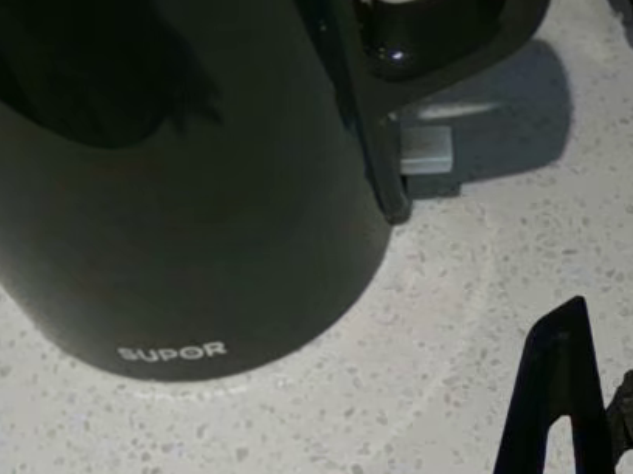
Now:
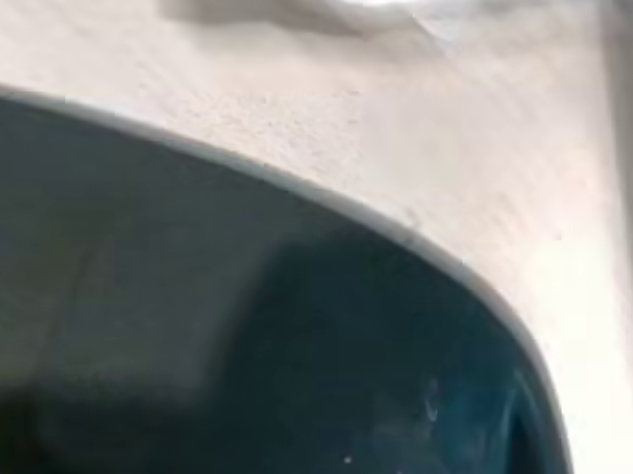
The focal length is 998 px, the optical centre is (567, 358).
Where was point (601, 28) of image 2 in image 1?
out of view
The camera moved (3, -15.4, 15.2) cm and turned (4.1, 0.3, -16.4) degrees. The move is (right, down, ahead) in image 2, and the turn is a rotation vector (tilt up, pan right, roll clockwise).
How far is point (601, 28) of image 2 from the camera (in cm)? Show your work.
Same point in image 1: out of view, so can't triangulate
Depth by eye: about 34.4 cm
